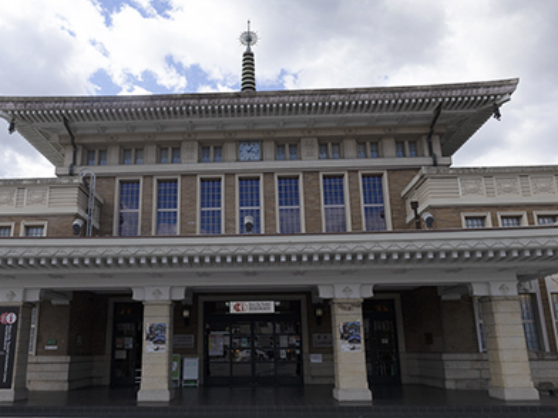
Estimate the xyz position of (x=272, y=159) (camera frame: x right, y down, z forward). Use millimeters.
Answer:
(-326, -2170, 21029)

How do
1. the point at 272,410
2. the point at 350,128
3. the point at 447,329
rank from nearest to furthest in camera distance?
1. the point at 272,410
2. the point at 447,329
3. the point at 350,128

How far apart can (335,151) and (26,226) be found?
13.4 meters

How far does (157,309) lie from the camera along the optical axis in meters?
15.0

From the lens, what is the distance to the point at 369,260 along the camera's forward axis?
48.5 ft

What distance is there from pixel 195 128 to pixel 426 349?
42.5 feet

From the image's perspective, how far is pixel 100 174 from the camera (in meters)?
20.4

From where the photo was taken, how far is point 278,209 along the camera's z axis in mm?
20576

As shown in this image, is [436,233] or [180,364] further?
[180,364]

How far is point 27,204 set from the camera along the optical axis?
60.4ft

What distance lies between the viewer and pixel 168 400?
14.3 meters

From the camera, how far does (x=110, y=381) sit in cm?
1973

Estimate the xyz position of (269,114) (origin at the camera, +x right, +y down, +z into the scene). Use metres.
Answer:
(-0.43, -4.03, 20.30)

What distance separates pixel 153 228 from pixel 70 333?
5175 millimetres

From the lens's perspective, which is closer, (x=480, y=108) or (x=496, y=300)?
(x=496, y=300)

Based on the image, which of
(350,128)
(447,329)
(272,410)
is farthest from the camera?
(350,128)

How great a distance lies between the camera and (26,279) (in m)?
14.9

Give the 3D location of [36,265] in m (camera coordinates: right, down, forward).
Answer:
(-7.32, 1.69, 13.89)

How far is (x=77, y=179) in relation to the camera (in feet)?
60.3

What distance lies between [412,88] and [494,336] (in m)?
9.89

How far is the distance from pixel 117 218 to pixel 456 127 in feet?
51.0

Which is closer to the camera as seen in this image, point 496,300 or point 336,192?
point 496,300

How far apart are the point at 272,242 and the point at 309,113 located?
7877 millimetres
